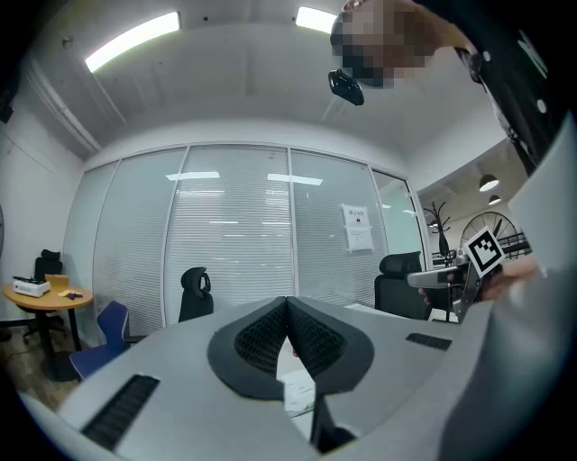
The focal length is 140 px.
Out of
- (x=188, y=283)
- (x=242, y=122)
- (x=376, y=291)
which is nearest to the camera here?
(x=188, y=283)

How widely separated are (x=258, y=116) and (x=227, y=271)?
1861 millimetres

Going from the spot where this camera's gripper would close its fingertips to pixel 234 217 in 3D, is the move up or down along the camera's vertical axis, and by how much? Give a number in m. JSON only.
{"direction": "up", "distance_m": 0.164}

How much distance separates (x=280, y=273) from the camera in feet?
3.445

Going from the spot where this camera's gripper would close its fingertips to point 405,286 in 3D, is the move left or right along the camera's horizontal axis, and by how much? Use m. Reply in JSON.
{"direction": "right", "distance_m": 0.793}

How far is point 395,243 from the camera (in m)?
1.420

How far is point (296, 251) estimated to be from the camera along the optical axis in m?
1.104

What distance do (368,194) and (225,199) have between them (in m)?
1.550

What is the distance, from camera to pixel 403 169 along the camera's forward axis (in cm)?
183.0

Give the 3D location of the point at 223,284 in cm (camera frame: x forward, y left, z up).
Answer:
(94.3, 49.1, -41.6)

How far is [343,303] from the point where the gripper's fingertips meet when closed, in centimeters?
124.7

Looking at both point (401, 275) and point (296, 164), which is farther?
point (296, 164)

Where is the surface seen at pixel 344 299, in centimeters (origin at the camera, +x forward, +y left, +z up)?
(109.2, -51.5, -61.9)

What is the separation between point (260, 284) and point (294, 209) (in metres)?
0.694

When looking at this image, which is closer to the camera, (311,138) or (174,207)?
(174,207)

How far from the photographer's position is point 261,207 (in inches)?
45.39

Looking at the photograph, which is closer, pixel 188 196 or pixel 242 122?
pixel 188 196

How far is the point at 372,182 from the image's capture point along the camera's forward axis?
5.025 ft

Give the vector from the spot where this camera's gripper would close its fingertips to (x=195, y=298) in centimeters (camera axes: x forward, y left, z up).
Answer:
(54.8, 54.7, -34.4)

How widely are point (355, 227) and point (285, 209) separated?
2.413ft

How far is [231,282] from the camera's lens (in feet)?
3.153

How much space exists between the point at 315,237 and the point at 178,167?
1526 mm

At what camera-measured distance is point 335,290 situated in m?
1.098

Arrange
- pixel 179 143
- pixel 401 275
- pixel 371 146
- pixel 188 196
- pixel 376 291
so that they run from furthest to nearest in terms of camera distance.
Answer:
pixel 371 146
pixel 179 143
pixel 188 196
pixel 376 291
pixel 401 275

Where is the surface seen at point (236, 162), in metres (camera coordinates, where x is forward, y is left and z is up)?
(1.220, 0.503, 0.678)

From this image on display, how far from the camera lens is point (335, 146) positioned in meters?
1.553

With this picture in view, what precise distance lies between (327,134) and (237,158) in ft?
4.108
